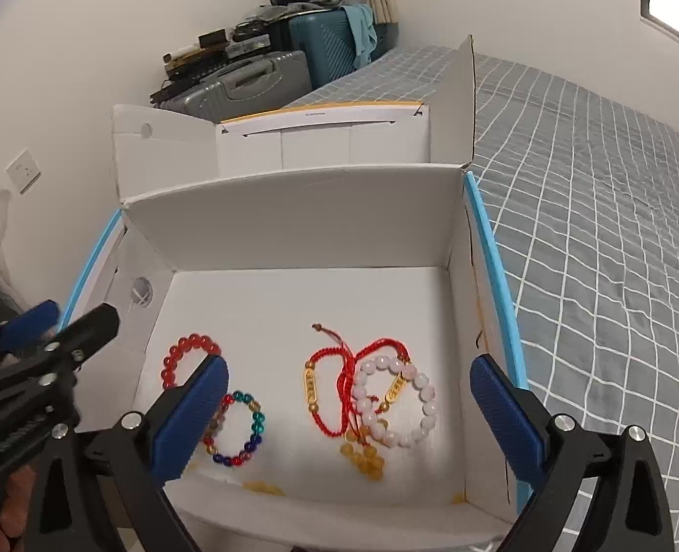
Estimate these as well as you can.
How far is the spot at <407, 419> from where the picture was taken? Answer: 209 millimeters.
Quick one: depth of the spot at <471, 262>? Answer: 192 millimeters.
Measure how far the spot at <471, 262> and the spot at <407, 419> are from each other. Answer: 127 millimeters.
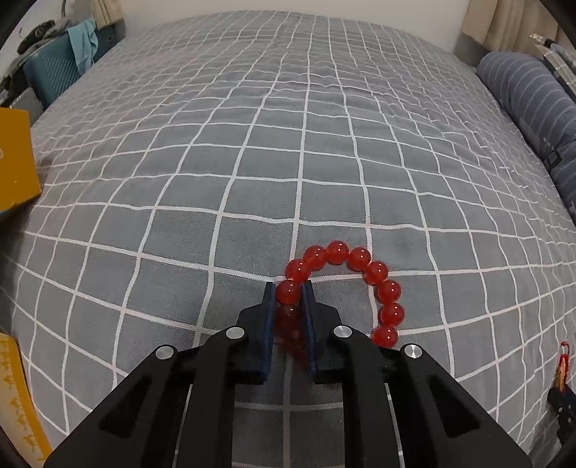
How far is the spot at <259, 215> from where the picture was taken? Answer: 144 millimeters.
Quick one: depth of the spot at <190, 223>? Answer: 137 millimeters.
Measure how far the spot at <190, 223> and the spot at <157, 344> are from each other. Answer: 77 millimeters.
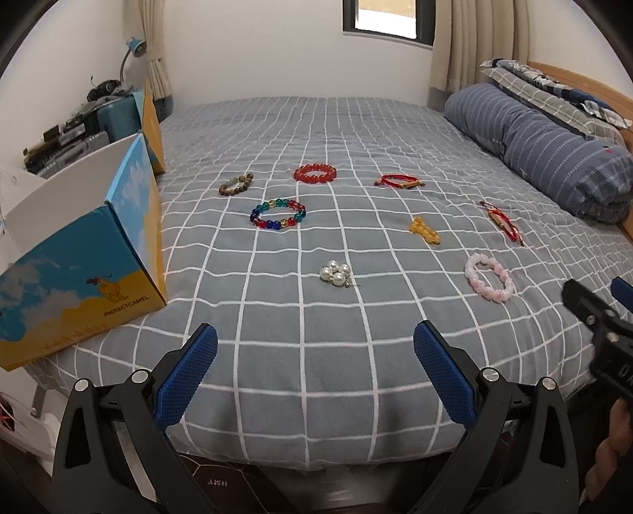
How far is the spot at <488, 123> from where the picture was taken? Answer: 620 millimeters.
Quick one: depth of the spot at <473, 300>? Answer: 189 millimeters.
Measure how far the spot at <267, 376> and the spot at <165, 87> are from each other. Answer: 1439 millimeters.
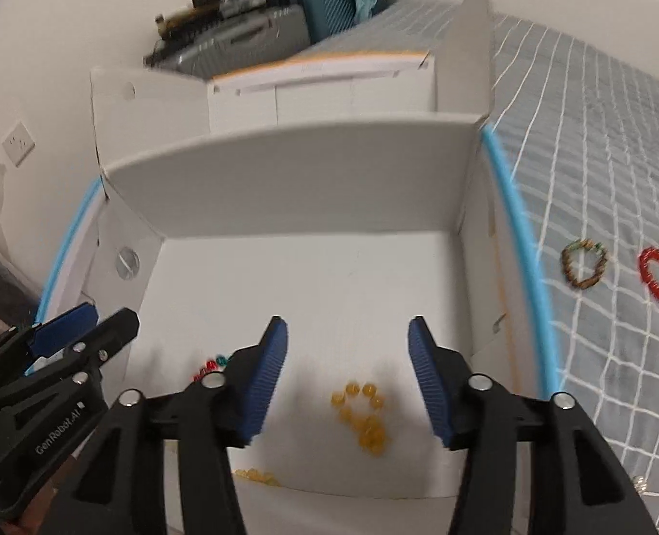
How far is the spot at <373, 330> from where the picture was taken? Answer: 221 millimeters.
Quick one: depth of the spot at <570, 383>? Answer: 162 millimeters.
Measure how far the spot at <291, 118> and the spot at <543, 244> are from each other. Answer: 356 millimeters.
